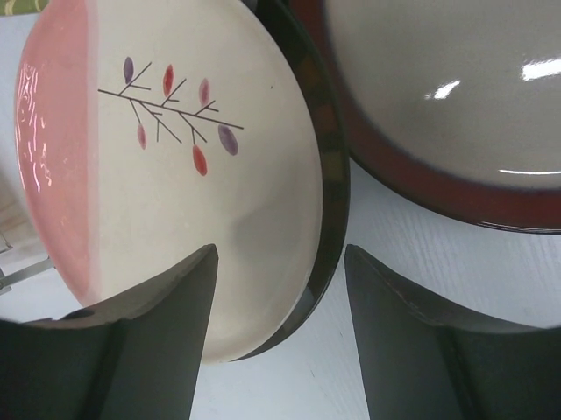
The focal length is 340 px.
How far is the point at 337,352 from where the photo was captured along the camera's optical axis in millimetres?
231

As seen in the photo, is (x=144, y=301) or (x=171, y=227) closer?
(x=144, y=301)

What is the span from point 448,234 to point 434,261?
17 millimetres

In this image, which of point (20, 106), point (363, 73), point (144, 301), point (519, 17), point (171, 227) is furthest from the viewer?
point (20, 106)

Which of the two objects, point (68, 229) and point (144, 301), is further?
point (68, 229)

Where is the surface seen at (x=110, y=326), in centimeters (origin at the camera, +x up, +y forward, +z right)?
(-2.0, 6.0, -3.0)

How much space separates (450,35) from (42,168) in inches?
9.71

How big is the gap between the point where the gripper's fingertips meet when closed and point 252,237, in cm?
2.0

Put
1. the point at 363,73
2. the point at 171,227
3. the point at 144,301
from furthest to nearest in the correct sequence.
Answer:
1. the point at 171,227
2. the point at 363,73
3. the point at 144,301

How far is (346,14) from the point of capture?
15.3cm

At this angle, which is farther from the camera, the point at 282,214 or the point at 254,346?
the point at 254,346

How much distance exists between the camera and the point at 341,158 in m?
0.14

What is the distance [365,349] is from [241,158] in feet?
0.30

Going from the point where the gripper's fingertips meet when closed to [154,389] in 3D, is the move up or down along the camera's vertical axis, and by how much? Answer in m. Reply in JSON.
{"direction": "down", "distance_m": 0.023}

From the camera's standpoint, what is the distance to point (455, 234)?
0.562 feet

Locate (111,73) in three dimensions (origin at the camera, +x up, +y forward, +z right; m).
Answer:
(0.075, 0.180, -0.090)

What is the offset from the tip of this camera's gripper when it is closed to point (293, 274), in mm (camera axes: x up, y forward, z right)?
(-9, 4, 7)

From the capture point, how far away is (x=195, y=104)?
158 mm

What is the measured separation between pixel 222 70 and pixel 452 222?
0.13m

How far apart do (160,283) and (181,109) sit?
0.317 ft

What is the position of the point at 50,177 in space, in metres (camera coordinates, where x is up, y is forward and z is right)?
(0.025, 0.224, -0.153)

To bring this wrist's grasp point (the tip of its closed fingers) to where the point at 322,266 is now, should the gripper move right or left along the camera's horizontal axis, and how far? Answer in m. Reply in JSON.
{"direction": "right", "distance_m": 0.019}

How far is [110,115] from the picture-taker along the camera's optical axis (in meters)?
0.19

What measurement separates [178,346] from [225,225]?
0.08m

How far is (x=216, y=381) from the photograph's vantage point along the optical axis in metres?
0.30

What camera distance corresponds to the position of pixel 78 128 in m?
0.20

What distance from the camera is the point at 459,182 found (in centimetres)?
15.1
